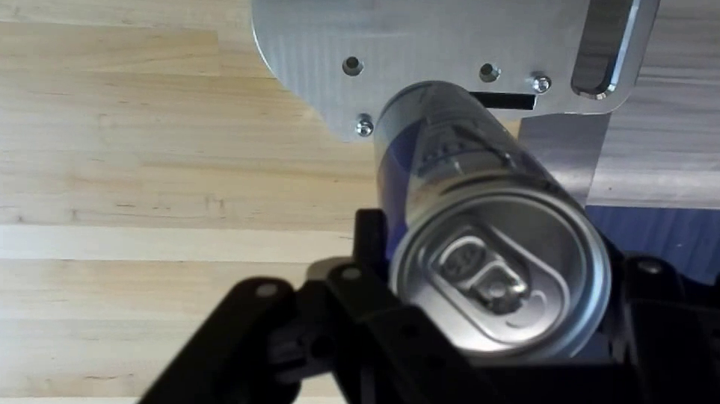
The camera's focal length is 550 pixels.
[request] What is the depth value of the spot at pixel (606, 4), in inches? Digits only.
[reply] 15.4
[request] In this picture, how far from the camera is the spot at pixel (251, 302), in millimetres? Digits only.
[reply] 114
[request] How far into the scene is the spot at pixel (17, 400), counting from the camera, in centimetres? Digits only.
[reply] 55.6
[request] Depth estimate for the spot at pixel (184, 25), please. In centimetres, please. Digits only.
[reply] 39.1
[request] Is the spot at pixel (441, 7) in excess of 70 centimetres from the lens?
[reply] no
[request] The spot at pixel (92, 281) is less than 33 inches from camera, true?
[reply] yes
